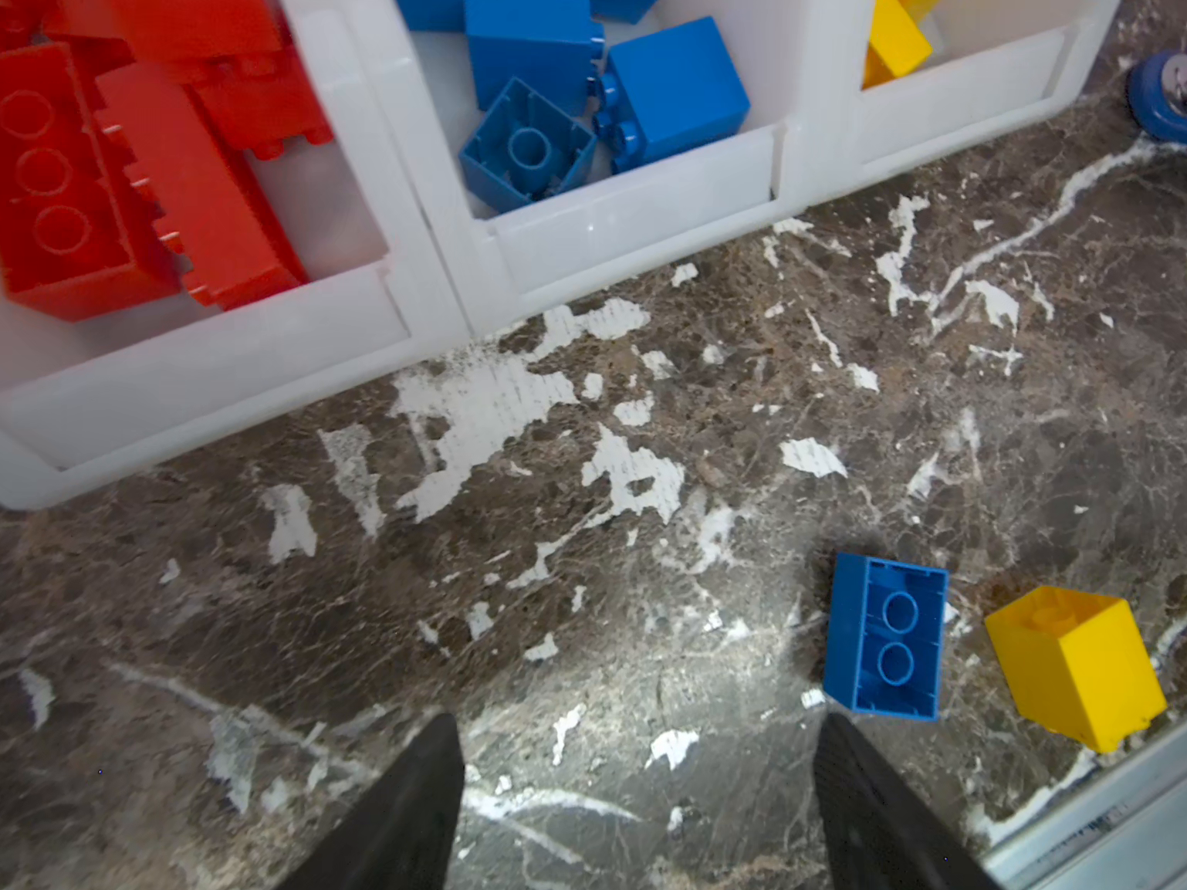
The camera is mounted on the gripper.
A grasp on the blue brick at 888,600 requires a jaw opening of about 3.7 centimeters.
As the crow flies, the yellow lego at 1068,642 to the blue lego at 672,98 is 21.6 centimeters.
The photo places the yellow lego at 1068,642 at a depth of 17.8 centimeters.
